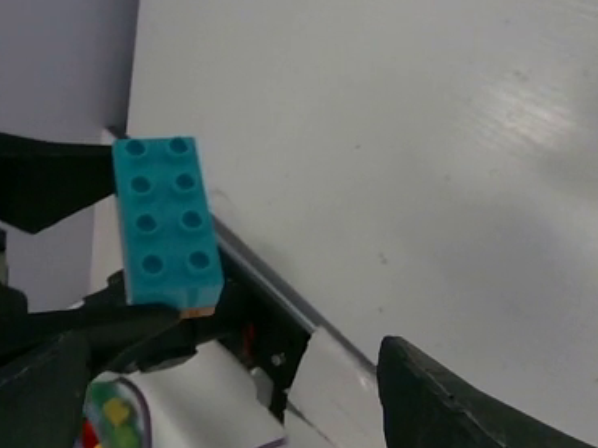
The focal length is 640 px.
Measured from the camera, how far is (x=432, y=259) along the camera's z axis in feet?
1.435

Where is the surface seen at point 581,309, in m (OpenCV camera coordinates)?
(0.158, 0.048, 0.364)

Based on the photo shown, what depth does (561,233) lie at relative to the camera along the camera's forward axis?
366mm

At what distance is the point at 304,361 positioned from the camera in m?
0.550

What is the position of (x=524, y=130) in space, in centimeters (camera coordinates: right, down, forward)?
(12.7, -5.3, 37.2)

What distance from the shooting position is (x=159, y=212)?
0.225 m

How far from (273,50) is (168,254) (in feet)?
1.110

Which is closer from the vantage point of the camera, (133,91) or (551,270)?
(551,270)

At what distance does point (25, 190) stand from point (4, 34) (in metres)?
0.476

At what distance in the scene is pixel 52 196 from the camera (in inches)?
10.16

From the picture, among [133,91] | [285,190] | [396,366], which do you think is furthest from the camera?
[133,91]

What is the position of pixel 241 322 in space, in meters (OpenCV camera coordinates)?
(-0.055, 0.094, 0.597)

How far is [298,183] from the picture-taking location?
0.526 m

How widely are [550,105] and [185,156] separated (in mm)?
219

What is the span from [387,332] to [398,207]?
0.321 feet

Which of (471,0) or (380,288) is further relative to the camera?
(380,288)

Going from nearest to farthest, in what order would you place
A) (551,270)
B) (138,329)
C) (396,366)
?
(396,366)
(138,329)
(551,270)

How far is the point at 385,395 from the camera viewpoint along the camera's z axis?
13.4cm

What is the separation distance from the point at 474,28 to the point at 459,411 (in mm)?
332

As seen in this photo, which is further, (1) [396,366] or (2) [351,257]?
(2) [351,257]

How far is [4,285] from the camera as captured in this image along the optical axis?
263mm

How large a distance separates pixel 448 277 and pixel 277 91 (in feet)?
0.686

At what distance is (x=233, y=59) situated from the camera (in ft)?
1.843
